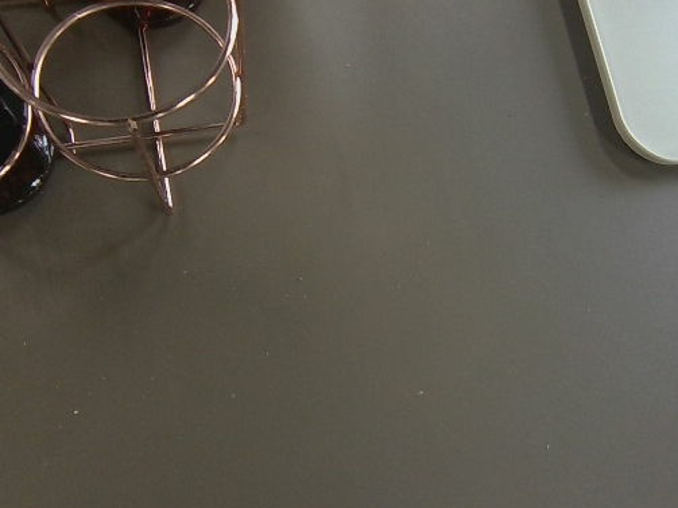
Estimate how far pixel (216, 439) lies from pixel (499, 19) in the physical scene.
Approximately 0.294 meters
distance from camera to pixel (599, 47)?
Approximately 0.379 meters
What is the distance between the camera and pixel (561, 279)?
Approximately 0.352 meters
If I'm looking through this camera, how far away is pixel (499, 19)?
Approximately 0.383 meters
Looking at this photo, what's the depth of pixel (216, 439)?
Approximately 0.310 meters
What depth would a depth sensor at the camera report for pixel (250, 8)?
Approximately 0.361 meters
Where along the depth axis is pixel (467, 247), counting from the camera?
Approximately 0.349 meters
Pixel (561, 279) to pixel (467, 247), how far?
Approximately 0.058 meters
